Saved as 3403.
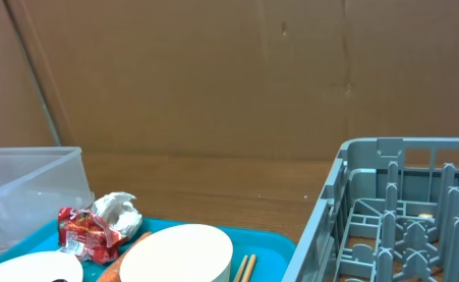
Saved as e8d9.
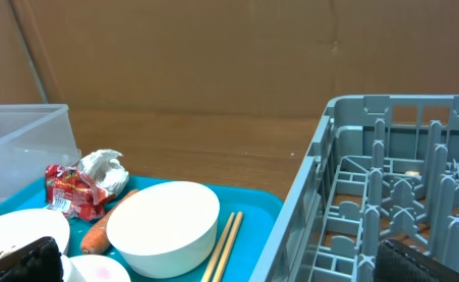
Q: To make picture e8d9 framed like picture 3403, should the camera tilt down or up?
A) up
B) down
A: A
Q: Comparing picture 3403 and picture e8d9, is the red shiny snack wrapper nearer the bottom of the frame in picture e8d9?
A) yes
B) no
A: B
